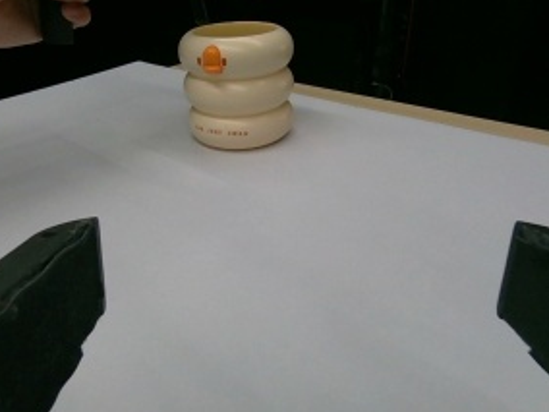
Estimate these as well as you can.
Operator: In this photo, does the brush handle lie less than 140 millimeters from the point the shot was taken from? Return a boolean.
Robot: I can't tell, because I don't see any brush handle.
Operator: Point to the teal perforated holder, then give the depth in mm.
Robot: I can't answer that: there isn't a teal perforated holder in the photo.
